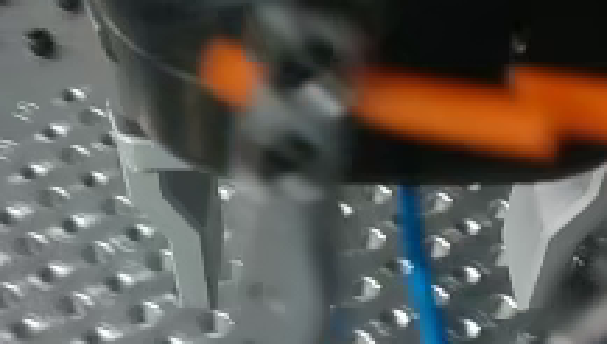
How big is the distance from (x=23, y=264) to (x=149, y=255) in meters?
0.036

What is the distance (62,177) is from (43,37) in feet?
0.246

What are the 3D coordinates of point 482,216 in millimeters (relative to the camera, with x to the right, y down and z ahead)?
(57, 14, 270)

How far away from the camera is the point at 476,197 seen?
0.277 m

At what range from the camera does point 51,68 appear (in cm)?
31.5

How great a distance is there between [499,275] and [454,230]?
0.021 metres

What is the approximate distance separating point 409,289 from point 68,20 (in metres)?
0.178

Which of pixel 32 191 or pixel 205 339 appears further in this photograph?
pixel 32 191

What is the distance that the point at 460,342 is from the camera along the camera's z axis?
0.234 meters

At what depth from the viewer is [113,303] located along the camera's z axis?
0.237 m

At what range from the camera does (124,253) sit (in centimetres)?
25.2

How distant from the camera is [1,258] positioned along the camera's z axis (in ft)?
0.815

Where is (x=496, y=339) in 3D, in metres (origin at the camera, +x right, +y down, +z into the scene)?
(0.054, 0.047, 0.235)

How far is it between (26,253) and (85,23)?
11.7 centimetres

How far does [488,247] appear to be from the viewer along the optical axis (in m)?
0.260

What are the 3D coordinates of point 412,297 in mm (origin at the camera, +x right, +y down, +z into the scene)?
(32, 37, 244)

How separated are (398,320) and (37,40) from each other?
172mm

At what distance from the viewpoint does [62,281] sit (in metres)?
0.242

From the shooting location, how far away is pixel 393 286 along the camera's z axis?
247 millimetres
